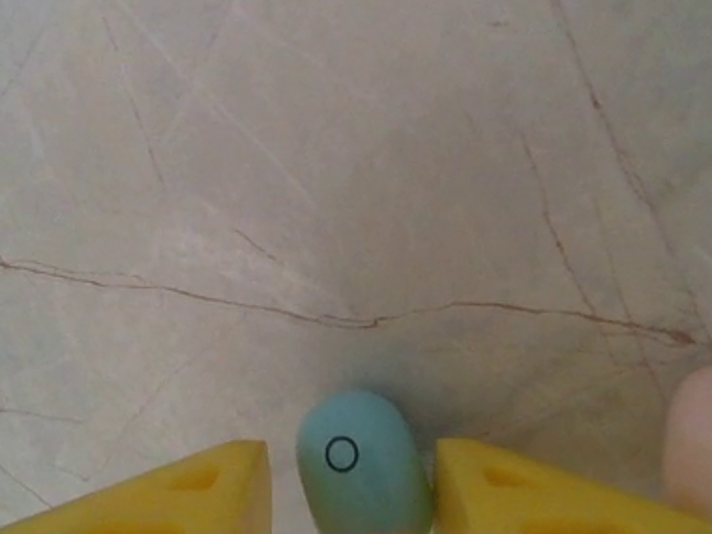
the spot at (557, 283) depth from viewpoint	8.6 centimeters
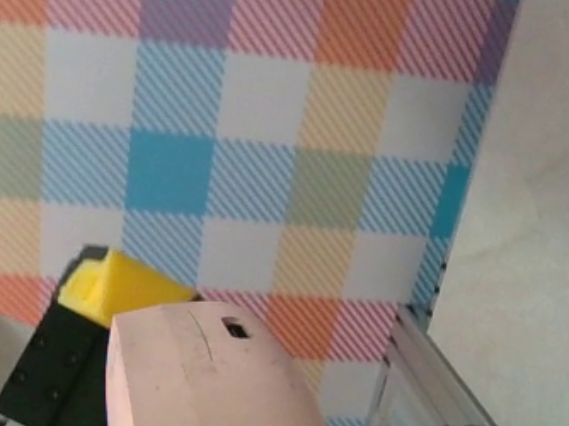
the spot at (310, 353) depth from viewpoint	81.7 centimeters
